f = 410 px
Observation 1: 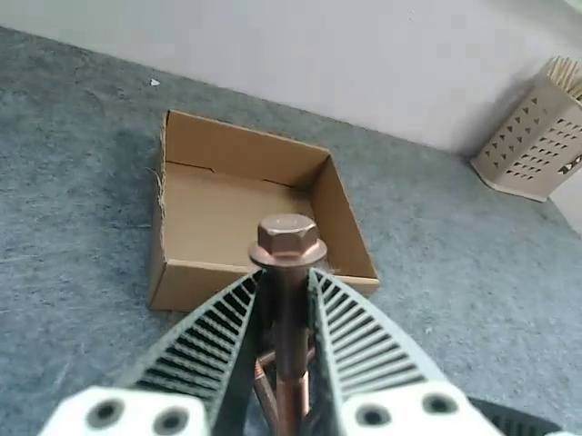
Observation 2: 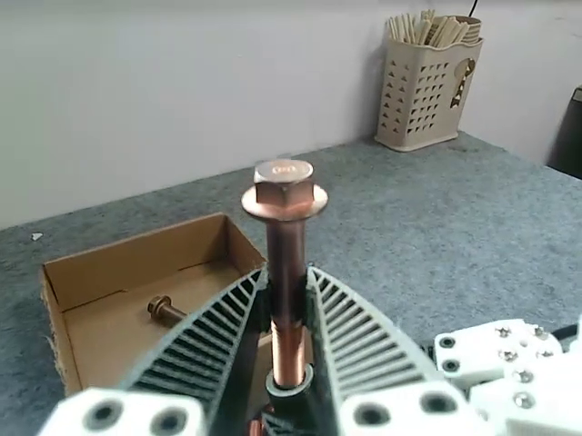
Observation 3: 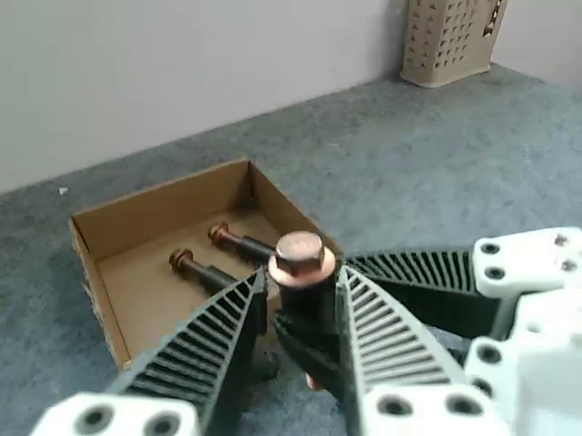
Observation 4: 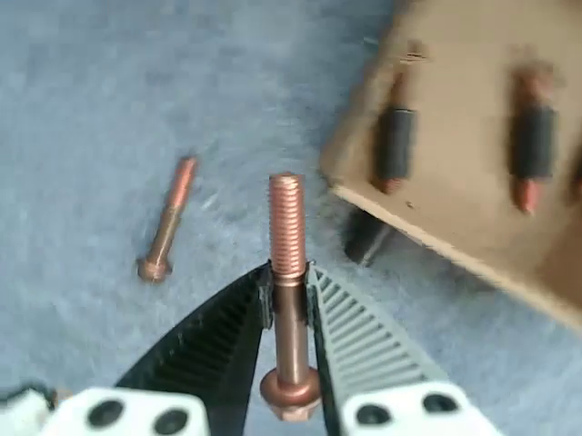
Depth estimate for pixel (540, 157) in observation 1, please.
around 603 mm
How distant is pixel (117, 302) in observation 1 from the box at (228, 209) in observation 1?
around 128 mm
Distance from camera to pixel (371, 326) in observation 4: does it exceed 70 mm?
yes
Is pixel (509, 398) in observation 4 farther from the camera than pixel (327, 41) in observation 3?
no
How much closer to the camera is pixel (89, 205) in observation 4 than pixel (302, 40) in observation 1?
241 mm
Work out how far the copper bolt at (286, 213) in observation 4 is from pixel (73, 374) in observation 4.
around 215 mm
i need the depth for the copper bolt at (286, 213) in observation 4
around 119 mm
